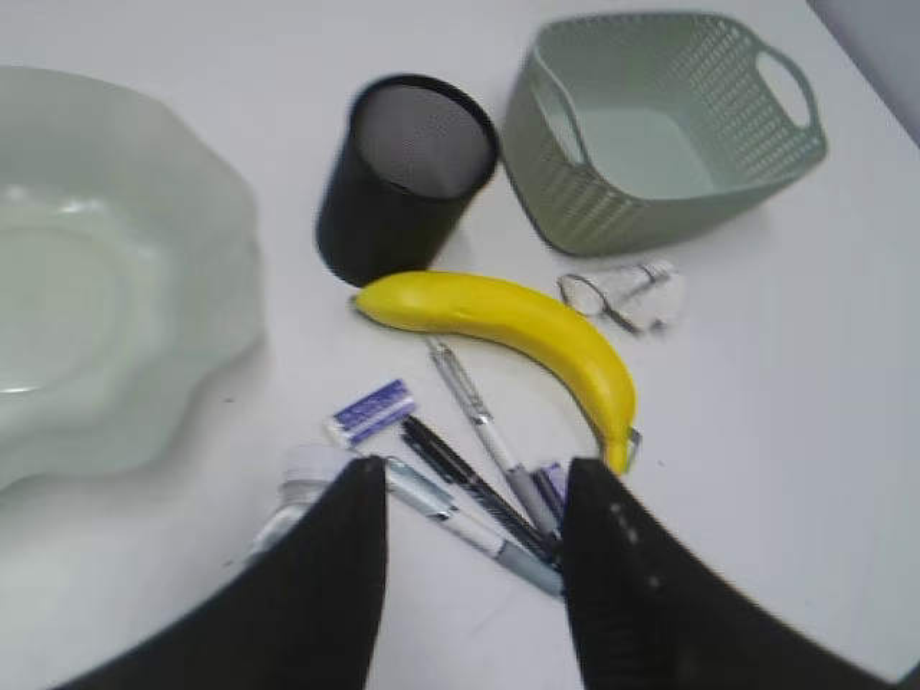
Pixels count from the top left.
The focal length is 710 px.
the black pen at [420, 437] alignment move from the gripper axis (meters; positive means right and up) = (-0.026, -0.121)
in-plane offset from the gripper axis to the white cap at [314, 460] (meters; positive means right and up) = (-0.080, -0.123)
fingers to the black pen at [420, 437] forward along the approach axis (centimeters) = 23.6
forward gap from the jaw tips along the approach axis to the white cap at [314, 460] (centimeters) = 21.6
